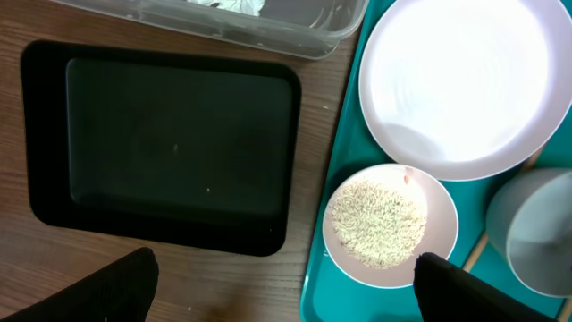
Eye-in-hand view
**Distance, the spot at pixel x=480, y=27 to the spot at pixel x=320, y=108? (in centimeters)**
about 16.3 cm

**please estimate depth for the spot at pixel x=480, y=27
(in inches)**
about 10.4 in

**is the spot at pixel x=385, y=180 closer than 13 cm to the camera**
no

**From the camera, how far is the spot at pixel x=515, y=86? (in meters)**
about 0.271 m

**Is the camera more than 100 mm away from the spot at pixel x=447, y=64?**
yes

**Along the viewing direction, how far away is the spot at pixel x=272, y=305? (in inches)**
about 13.6 in

